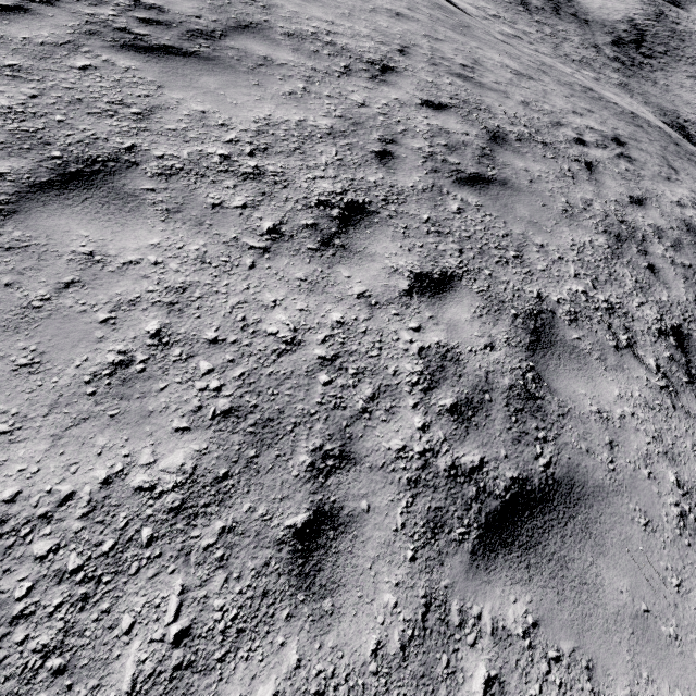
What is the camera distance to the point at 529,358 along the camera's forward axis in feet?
10.1

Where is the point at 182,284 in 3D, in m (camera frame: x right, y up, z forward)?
(-1.15, 0.44, 2.41)

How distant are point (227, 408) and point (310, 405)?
0.50 meters

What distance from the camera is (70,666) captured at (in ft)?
4.43

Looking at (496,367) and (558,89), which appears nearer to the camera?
(496,367)

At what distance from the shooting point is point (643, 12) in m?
66.6

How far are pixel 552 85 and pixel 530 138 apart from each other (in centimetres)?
603

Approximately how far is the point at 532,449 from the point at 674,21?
115 metres

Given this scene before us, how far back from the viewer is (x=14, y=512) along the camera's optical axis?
1.53 m

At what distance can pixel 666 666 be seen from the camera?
2.04m

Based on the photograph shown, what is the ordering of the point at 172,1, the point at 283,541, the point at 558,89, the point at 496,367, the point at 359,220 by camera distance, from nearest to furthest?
the point at 283,541, the point at 496,367, the point at 359,220, the point at 172,1, the point at 558,89

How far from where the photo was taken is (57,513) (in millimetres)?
1574

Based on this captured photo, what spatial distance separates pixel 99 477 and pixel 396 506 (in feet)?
5.12

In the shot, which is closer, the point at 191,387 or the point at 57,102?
the point at 191,387

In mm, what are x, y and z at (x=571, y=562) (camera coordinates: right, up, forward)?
(1412, -1357, 2199)

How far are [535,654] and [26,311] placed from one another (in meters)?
3.41

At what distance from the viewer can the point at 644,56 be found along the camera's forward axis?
5591cm

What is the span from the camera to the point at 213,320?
2330 mm

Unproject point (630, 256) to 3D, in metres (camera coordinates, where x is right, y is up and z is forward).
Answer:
(4.00, 1.30, 4.93)

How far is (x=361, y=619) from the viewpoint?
1707 millimetres

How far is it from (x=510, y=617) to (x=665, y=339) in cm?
377

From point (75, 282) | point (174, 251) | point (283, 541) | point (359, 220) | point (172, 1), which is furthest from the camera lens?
point (172, 1)

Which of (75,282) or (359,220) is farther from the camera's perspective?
(359,220)
